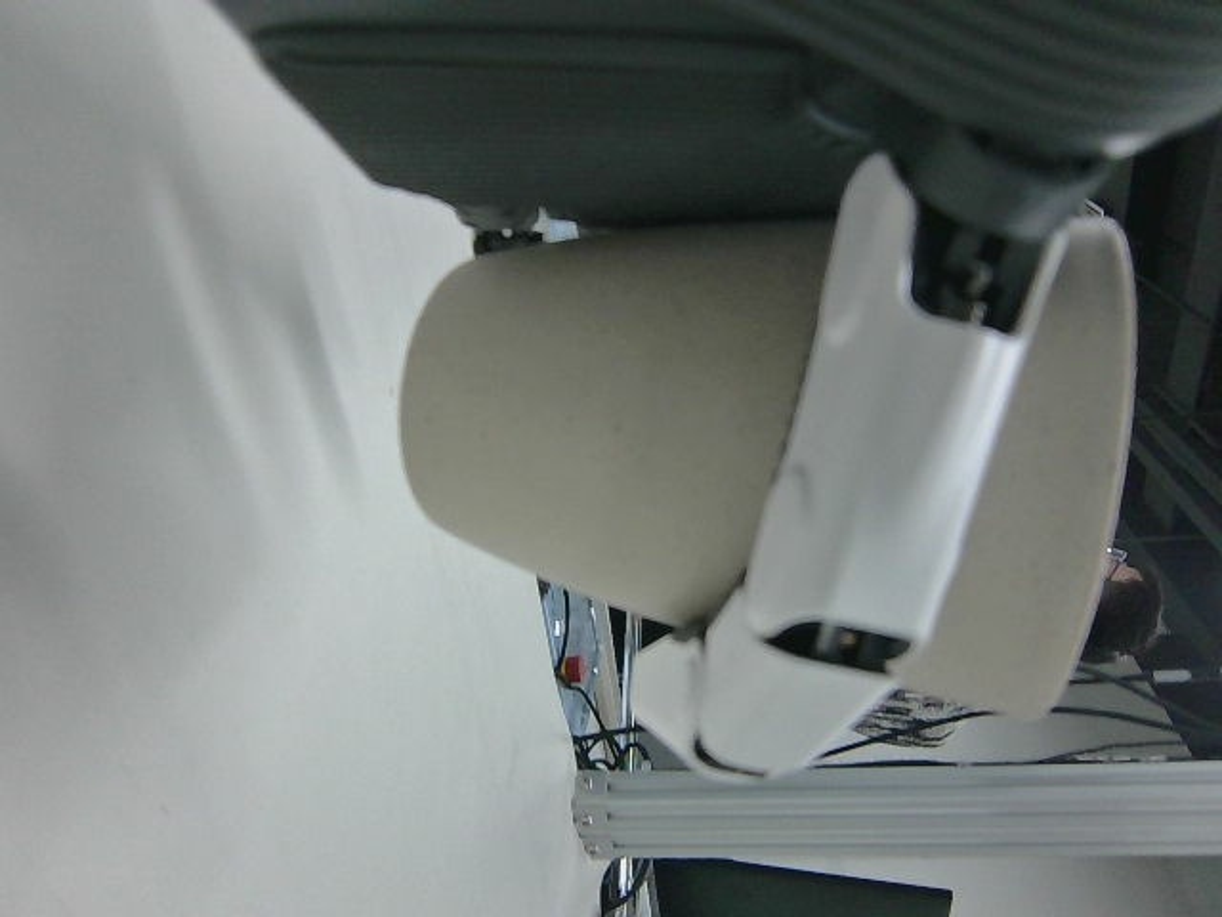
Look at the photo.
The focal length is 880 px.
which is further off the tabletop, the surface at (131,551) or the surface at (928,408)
surface at (928,408)
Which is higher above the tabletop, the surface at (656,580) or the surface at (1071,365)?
surface at (1071,365)
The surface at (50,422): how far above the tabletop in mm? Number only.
0
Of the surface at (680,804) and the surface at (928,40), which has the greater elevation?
surface at (928,40)
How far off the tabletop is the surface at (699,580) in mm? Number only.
127
